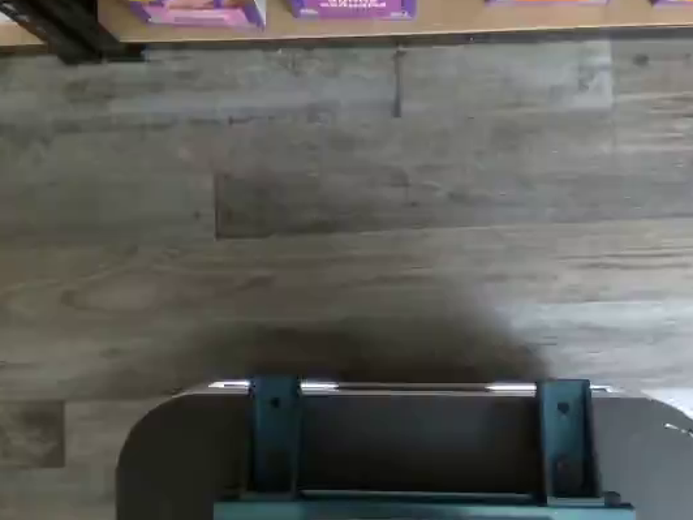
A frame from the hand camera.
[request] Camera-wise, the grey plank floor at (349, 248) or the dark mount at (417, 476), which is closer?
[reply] Should be the dark mount.
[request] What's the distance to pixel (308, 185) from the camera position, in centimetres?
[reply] 99.4 cm.
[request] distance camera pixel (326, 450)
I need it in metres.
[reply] 0.658 m, roughly.
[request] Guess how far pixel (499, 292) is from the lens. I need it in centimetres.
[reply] Estimated at 97.8 cm.
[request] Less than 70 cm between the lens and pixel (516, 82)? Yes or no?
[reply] No.
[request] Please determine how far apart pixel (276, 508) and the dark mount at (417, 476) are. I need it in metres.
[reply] Roughly 0.130 m.
